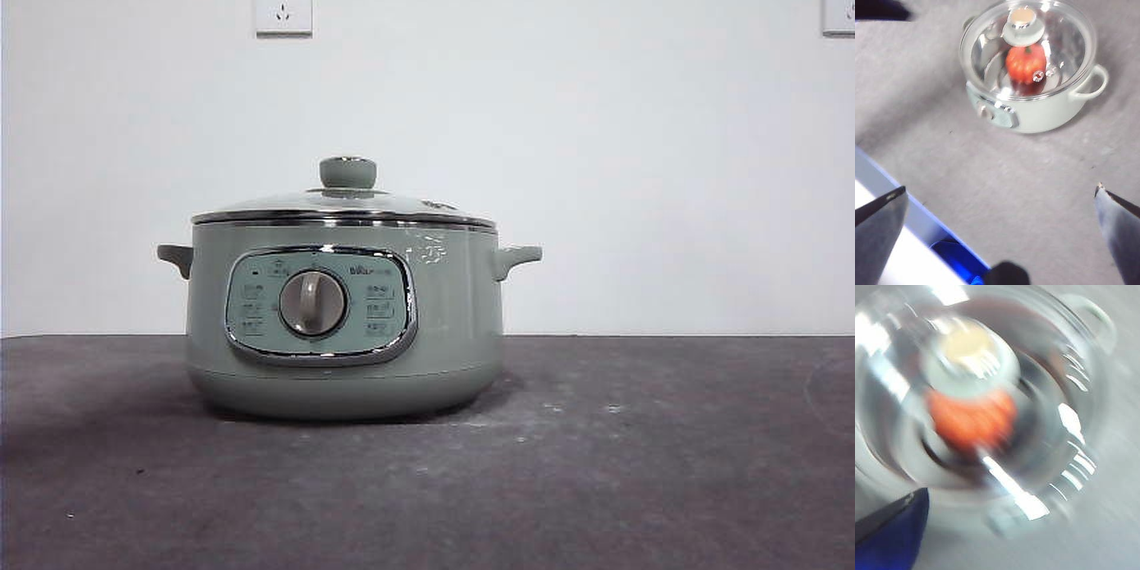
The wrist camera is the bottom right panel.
(1) My fingers vs the lid near (1054, 388): how far apart, left to right? (Unit: cm) Answer in JSON. Positive means right.
Solution: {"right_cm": 0.3}
(2) My fingers vs the pumpkin near (970, 418): how far apart, left to right? (Unit: cm) Answer in JSON. Use signs: + is right.
Solution: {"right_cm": -7.3}
(3) Along the gripper's forward direction, how far do the fingertips have left to the pumpkin near (970, 418)? (Unit: cm) Answer in JSON.
Solution: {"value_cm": 19.8}
